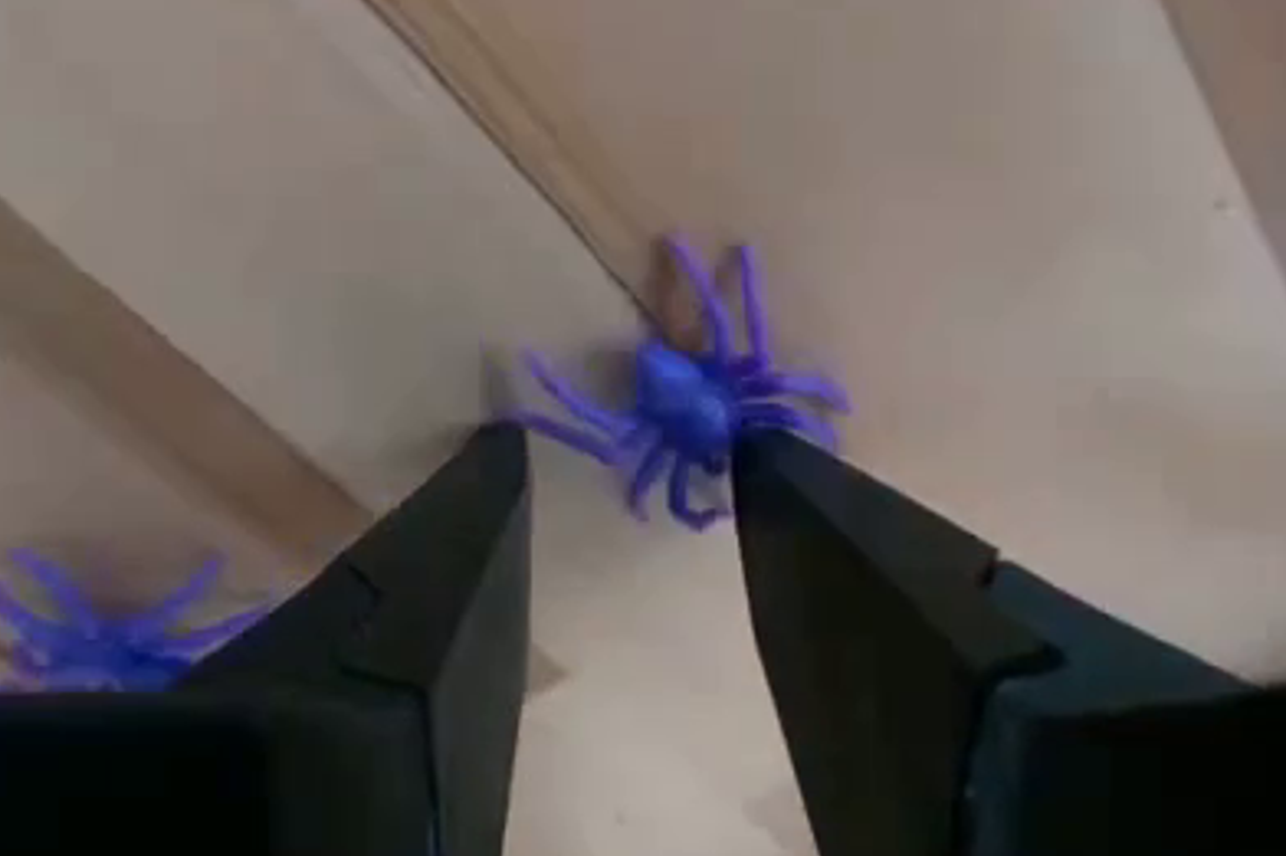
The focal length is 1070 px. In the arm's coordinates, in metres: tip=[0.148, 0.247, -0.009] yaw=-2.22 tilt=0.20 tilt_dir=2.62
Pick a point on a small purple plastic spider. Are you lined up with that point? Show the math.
Small purple plastic spider: at (710, 398)
Where the gripper would land: (648, 453)
Error right in the image ≈ 0.005 m
Error up in the image ≈ 0.008 m
Image right, in the arm's axes = (cos(yaw), sin(yaw)) = (cos(-2.22), sin(-2.22)) = (-0.605, -0.797)
Image up, in the arm's axes = (-sin(yaw), cos(yaw)) = (0.797, -0.605)
Move = error right × image right + error up × image up = 0.005 × (-0.605, -0.797) + 0.008 × (0.797, -0.605) = (0.003, -0.009) m
Goal = tip + move = (0.148, 0.247) + (0.003, -0.009) = (0.151, 0.238) m
Distance to move = √(0.003² + (-0.009)²) = 0.009 m
Lined up (within 0.02 m)? 0.009 < 0.02, so yes
